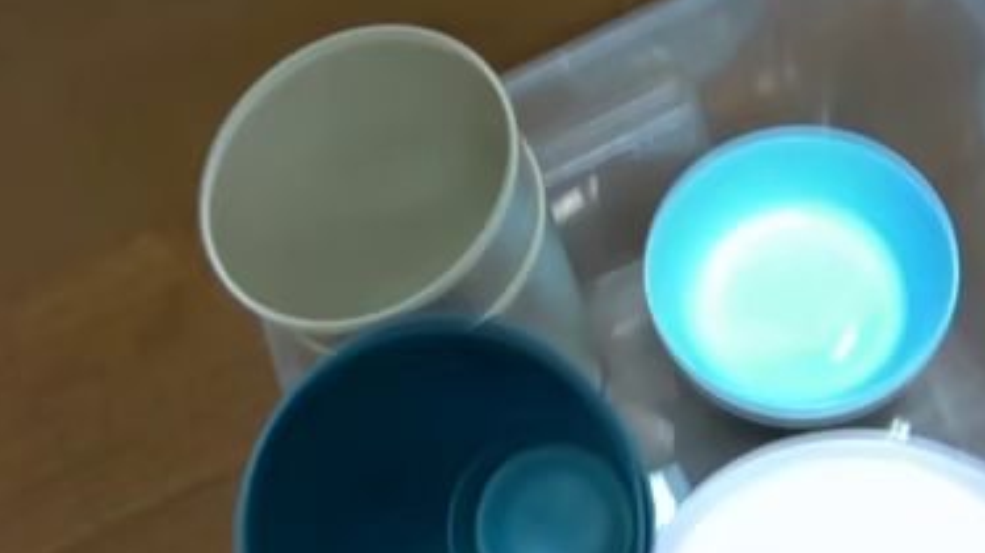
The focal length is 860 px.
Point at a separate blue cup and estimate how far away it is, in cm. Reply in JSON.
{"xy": [799, 246], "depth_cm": 38.0}
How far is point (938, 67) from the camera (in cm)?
31.8
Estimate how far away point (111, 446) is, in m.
0.457
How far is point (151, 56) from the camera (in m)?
0.393
